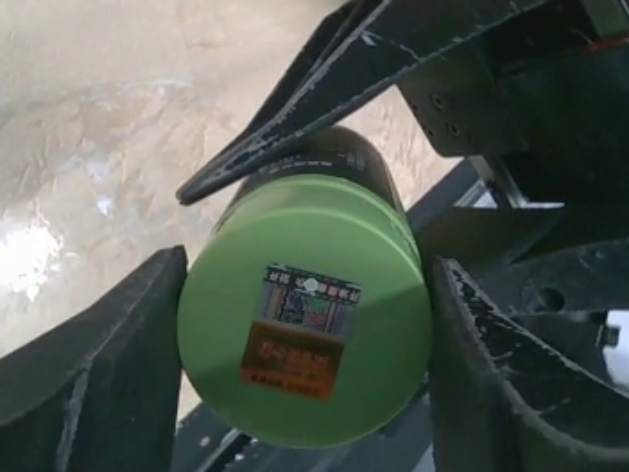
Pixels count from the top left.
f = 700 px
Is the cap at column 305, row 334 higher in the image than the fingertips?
No.

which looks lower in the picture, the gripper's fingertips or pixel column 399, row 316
Pixel column 399, row 316.

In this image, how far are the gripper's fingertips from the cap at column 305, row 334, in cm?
~2.0 cm.

